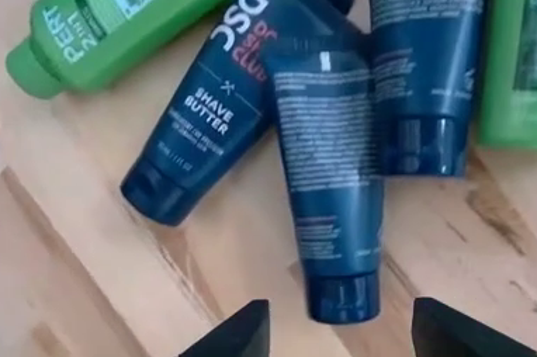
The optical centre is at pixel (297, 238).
[request] how far away is the dark navy tube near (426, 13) from the gripper's fingertips in x, y and z? use cm and camera axes x forward, y left, z up, measuring from the fingertips.
[reply] (2.5, -2.5, 8.4)
